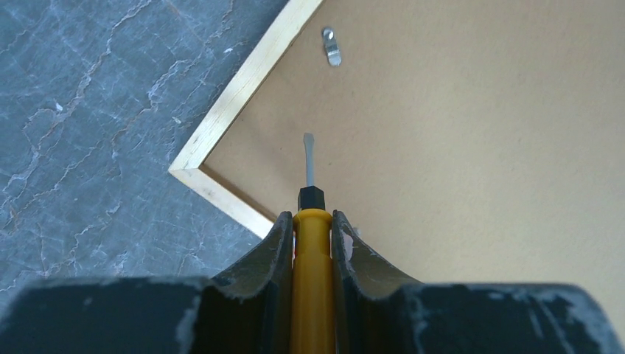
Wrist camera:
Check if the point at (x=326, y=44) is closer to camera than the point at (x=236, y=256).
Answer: yes
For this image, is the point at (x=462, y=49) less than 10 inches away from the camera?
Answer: yes
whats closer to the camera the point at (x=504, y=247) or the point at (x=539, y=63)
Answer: the point at (x=539, y=63)
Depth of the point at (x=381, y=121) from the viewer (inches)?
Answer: 8.4 inches
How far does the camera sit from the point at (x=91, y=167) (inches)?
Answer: 9.0 inches
